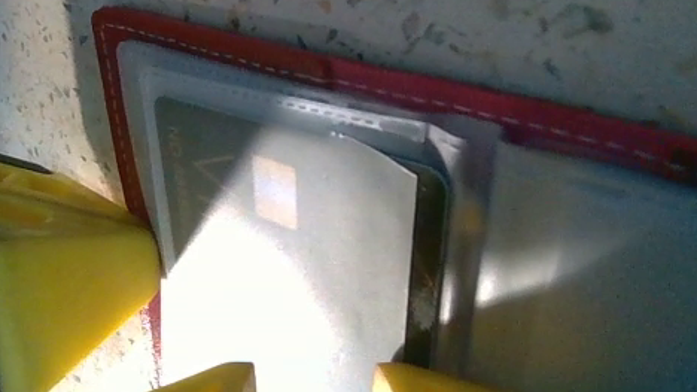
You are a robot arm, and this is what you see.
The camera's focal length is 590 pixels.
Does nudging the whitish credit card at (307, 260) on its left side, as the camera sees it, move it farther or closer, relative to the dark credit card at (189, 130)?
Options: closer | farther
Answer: farther
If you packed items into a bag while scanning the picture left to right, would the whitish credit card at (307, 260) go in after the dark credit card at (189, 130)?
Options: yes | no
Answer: yes
